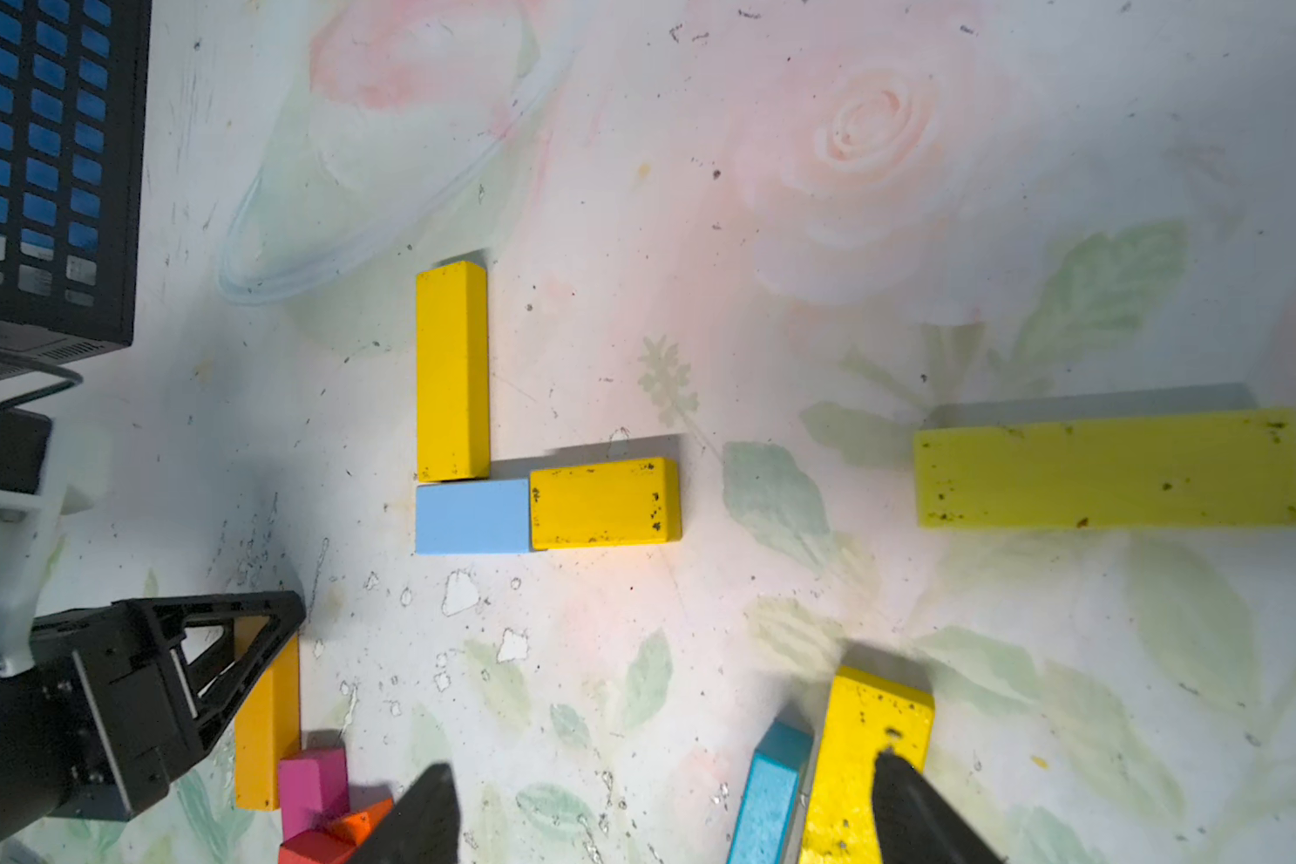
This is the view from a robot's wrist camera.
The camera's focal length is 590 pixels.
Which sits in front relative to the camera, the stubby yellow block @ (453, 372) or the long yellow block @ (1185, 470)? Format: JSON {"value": "long yellow block"}
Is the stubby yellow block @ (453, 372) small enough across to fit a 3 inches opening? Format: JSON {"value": true}
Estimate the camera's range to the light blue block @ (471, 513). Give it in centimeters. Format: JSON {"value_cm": 24.9}
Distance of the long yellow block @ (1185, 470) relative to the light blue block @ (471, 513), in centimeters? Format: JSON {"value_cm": 23.8}
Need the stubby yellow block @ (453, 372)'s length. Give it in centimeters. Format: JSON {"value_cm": 9.0}
